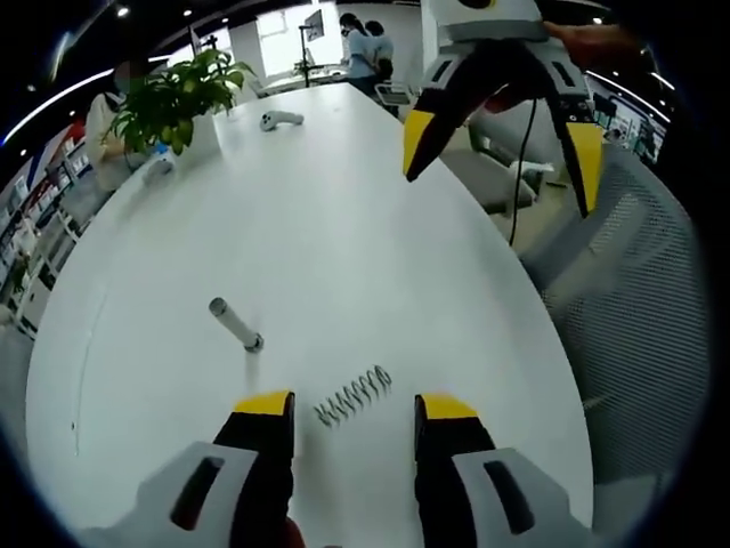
depth order the point at 427,413 vs the point at 467,340 - farther - the point at 467,340
the point at 521,438 depth (from camera) - 0.11 meters
measured depth of the point at 208,272 - 0.22 meters
depth to the point at 340,319 - 0.18 meters
